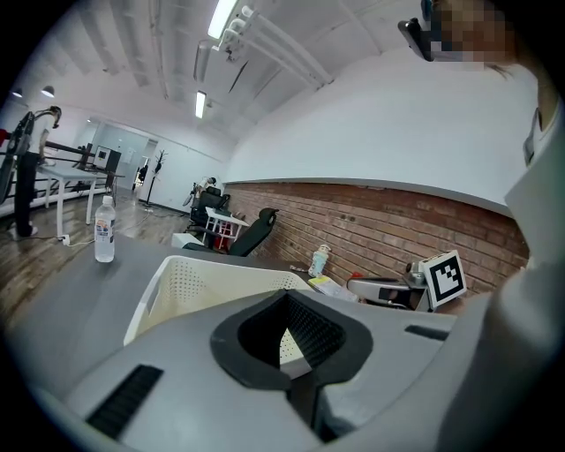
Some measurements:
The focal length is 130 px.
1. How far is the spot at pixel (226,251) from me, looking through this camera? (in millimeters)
2444
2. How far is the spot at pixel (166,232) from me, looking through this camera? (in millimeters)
2163
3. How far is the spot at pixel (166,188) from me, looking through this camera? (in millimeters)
3430
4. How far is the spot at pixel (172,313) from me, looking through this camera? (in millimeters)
228
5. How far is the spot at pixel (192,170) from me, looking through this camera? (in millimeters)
3769
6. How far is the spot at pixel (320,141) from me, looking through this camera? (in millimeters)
1037
